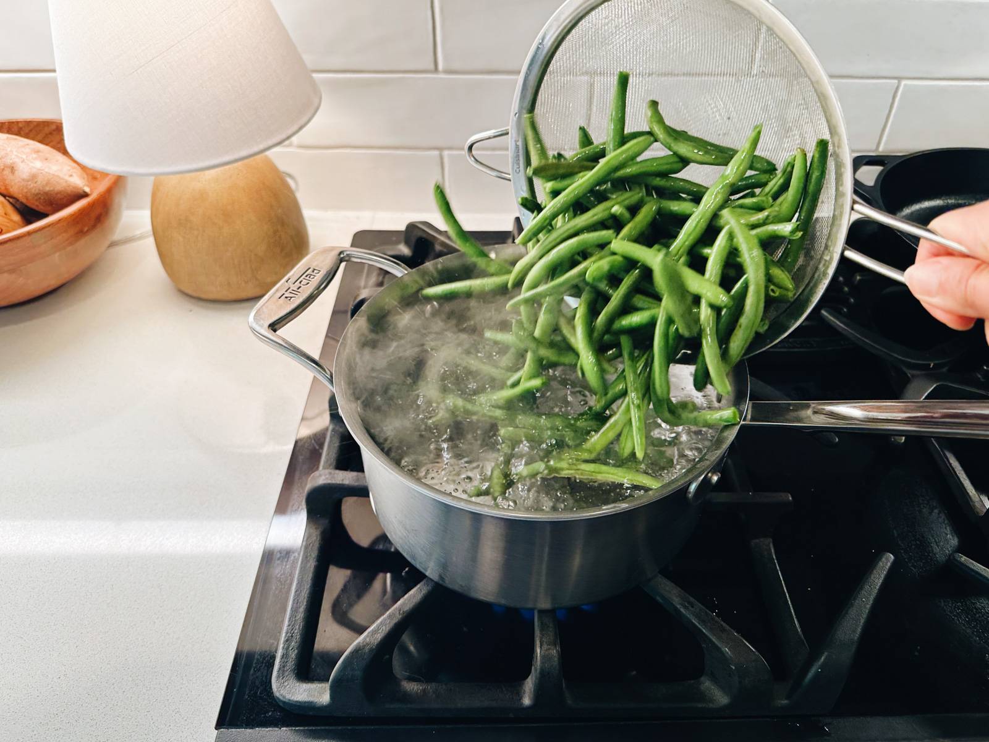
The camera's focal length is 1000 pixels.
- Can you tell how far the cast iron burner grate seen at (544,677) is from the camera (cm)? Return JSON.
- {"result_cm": 49.3}
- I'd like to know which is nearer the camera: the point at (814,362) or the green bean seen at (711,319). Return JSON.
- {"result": "green bean seen at (711,319)"}
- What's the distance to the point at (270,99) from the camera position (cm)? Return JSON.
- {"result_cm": 67.5}
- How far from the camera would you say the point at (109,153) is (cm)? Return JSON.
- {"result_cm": 65.4}
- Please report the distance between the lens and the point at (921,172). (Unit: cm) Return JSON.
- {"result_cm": 73.0}
